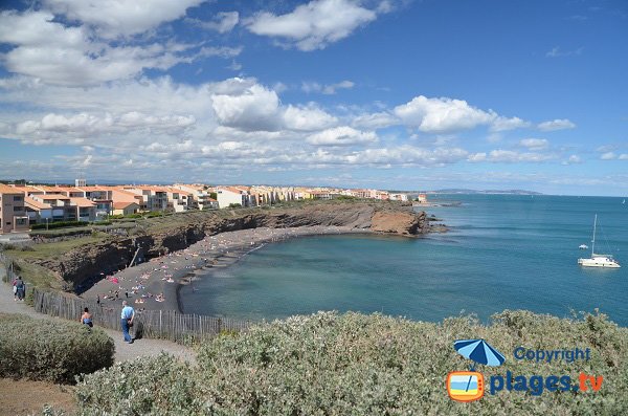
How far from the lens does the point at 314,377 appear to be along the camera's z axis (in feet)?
20.1

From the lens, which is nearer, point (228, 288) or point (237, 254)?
point (228, 288)

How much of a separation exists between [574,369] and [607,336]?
3.39m

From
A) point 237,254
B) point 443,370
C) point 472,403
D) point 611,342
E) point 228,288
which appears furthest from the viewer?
point 237,254

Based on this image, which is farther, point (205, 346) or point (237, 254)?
point (237, 254)

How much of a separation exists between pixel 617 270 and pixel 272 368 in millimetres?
65469

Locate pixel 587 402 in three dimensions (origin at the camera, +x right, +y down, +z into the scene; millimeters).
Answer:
(3341, 2377, 5363)

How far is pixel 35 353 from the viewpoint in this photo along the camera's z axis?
9.36 meters

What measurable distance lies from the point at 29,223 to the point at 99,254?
70.0 feet

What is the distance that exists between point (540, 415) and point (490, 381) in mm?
995

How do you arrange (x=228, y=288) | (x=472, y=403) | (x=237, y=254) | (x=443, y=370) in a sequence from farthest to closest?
(x=237, y=254)
(x=228, y=288)
(x=443, y=370)
(x=472, y=403)

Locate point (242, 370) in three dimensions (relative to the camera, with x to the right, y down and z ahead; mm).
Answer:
(-980, 2217, 6004)

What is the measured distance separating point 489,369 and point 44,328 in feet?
30.7

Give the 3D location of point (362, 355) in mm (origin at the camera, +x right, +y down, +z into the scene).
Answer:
(817, 2479, 7379)

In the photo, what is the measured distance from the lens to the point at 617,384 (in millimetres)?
6082

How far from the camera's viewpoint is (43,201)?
6412cm

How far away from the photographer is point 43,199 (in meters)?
64.2

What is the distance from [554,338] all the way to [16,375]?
11.1 m

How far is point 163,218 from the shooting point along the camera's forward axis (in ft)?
240

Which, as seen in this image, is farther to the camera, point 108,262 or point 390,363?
point 108,262

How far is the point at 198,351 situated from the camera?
783cm

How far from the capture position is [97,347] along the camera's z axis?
33.3 ft

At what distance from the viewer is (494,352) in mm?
6688
